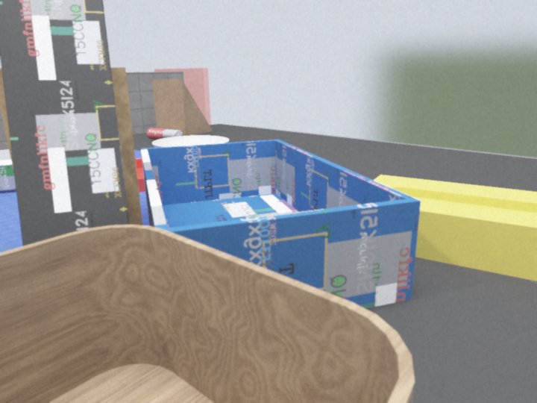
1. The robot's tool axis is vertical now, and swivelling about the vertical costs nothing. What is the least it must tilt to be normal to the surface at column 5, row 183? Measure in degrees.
90
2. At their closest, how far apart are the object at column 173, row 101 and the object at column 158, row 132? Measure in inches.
1.4
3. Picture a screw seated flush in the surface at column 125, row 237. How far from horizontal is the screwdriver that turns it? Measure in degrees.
0
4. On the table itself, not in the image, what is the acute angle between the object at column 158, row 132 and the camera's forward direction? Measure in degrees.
59
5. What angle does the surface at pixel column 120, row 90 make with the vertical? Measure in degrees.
0
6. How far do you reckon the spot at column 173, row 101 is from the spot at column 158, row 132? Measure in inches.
3.1
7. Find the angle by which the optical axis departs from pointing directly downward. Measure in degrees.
73
